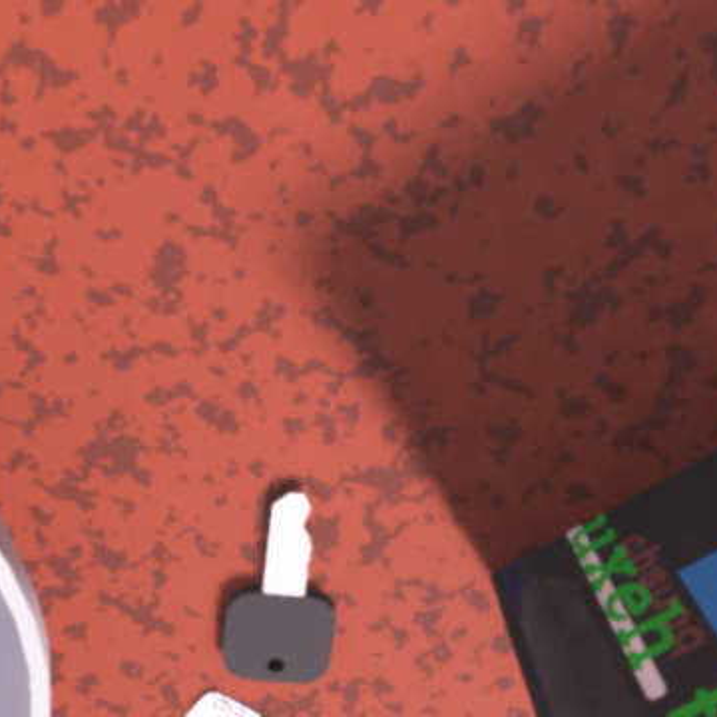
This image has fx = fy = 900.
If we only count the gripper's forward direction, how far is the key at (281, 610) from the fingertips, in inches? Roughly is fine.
3 inches.
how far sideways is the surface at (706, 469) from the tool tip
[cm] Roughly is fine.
Right: 9 centimeters.
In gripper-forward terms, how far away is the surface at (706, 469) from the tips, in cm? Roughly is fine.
7 centimeters.
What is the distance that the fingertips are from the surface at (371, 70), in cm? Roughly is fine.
10 centimeters.
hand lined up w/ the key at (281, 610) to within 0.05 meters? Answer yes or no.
No.
